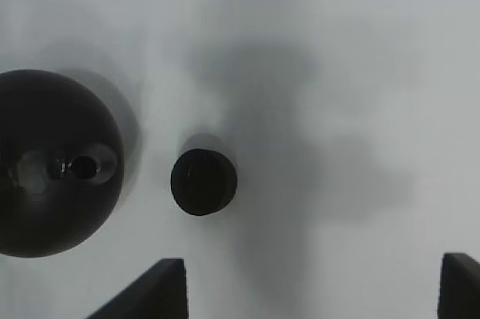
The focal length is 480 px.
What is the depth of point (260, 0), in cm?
34.3
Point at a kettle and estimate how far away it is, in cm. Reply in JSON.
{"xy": [48, 164], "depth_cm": 29.3}
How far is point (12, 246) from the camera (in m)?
0.302
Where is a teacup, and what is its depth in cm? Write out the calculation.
Pixel: (203, 181)
Endpoints: (171, 182), (237, 182)
Size in the image = 237 - 171 = 66 px
Real size ~ 4.5 cm
Depth = focal length * real size / size in the image = 480 * 4.5 / 66 = 32.7 cm
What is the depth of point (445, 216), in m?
0.307
